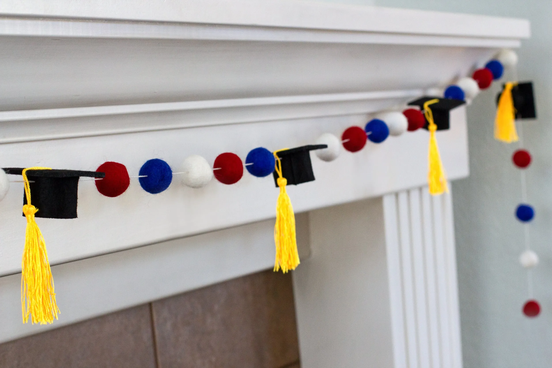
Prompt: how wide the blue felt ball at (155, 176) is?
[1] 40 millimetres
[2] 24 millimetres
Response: 2

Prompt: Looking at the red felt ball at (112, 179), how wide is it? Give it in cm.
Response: 2.4 centimetres

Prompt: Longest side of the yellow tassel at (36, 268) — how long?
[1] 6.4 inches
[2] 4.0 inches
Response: 2

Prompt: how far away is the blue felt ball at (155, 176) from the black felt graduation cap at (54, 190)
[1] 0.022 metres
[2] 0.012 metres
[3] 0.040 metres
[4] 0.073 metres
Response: 4

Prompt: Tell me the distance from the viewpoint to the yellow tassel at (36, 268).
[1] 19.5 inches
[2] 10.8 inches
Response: 1

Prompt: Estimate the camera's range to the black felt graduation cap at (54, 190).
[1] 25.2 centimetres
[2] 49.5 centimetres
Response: 2

